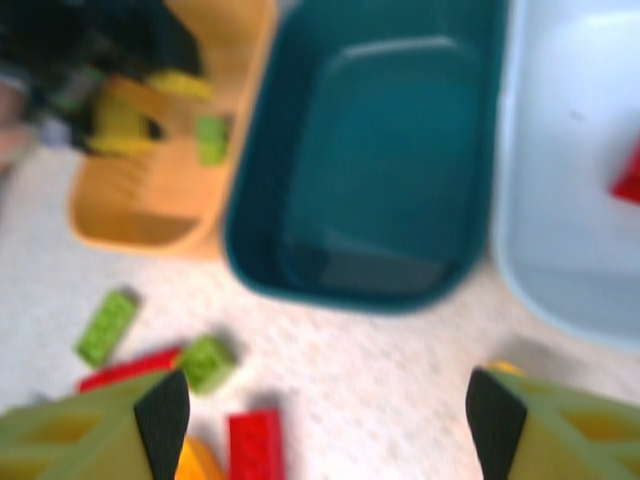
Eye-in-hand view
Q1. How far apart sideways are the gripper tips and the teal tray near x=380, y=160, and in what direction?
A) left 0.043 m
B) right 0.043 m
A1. B

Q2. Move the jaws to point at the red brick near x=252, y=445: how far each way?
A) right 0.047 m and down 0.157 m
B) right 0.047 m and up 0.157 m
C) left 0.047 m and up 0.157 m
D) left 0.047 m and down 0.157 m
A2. D

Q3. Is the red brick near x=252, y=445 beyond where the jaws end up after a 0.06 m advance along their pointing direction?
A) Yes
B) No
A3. A

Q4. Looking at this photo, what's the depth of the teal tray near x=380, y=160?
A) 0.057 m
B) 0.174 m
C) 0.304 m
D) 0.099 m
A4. C

